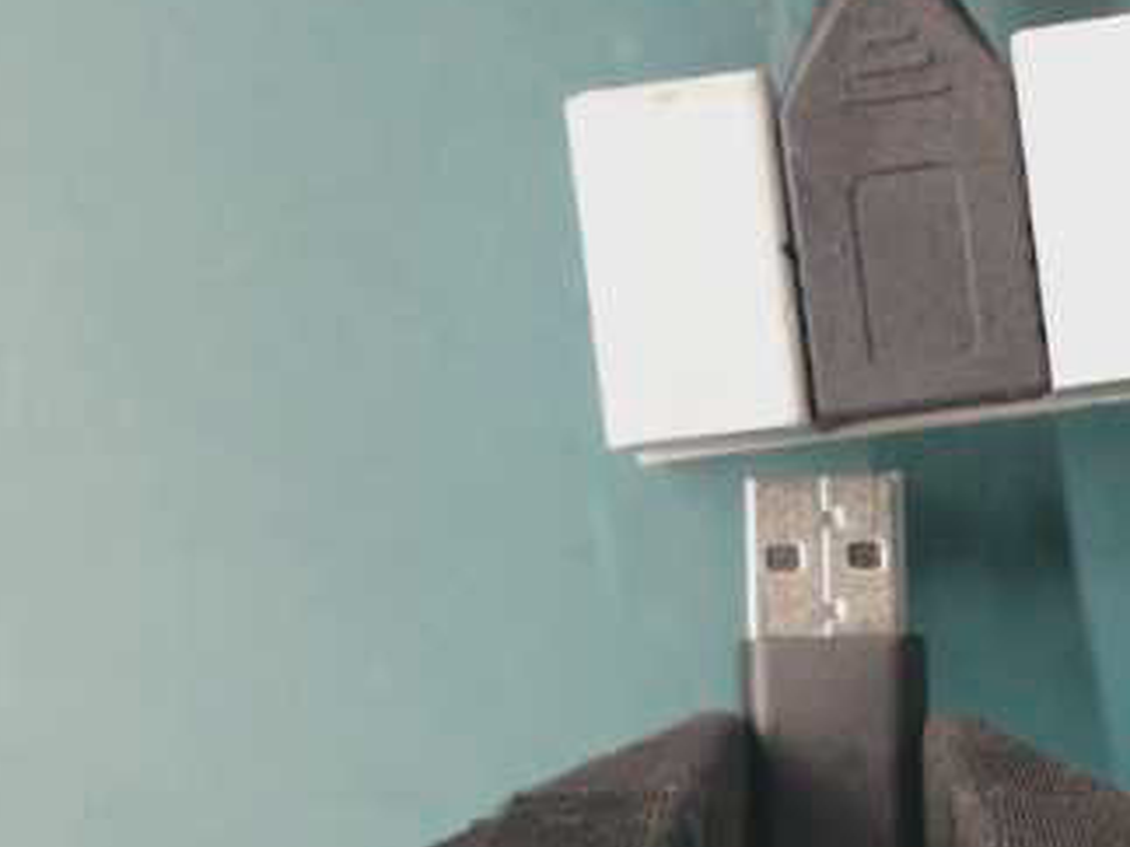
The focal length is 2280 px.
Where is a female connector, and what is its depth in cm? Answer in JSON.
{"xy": [925, 194], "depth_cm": 14.8}
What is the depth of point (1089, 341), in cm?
14.8
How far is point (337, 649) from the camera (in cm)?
17.5
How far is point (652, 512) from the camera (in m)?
0.172
